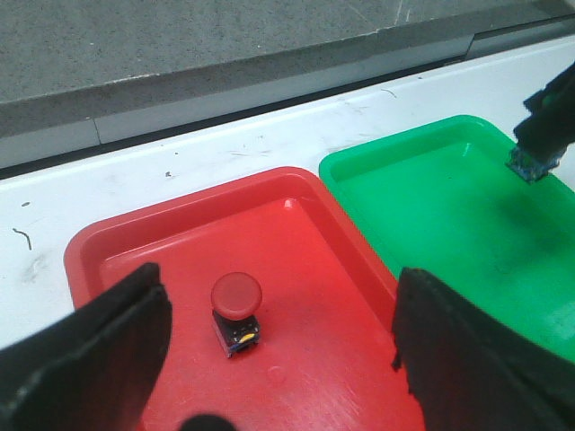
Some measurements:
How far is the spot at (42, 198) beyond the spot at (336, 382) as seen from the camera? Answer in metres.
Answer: 0.105 m.
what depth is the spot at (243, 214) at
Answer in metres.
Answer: 0.474 m.
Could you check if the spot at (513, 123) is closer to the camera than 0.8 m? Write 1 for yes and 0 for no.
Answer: 1
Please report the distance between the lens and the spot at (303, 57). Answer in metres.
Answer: 0.552 m.
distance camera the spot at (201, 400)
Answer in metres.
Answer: 0.346 m.
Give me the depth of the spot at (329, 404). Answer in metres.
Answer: 0.352 m.
